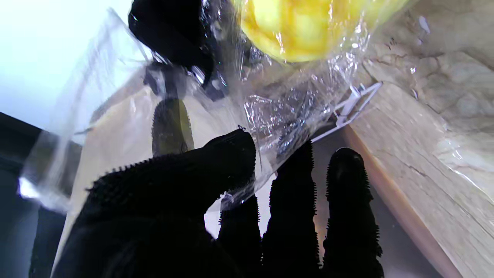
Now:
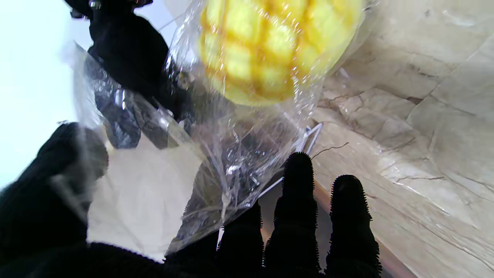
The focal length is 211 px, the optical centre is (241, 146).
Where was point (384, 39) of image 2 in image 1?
out of view
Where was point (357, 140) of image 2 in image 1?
[420, 111]
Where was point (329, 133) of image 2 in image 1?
[388, 95]
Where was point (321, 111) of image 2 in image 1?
[382, 69]
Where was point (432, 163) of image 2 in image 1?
out of view
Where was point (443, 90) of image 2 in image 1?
out of view
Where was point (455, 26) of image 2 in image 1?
out of view
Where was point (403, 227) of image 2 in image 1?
[448, 212]
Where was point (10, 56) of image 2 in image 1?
out of view
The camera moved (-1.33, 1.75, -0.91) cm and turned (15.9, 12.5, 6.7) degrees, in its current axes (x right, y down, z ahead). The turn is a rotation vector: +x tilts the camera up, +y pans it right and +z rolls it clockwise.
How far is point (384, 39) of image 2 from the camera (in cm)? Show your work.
Match in image 1: out of view, so can't triangulate
Estimated depth: about 14.7 cm
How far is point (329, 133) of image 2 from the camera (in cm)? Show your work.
Match in image 1: (388, 95)
Lens distortion: small
With the camera's turn undone = (388, 95) rotated by (-15.9, -12.5, -6.7) degrees = (322, 145)
Parallax in y = 145 - 133 = 12 px
Pixels from centre = 145 - 146 = -1 px
Depth = (focal length * move down - pixels from centre * move ahead) / parallax = (211 * 1.75 - (-1) * (-0.91)) / 12 = (369.25 - 0.91) / 12 = 368.34 / 12 = 30.7 cm
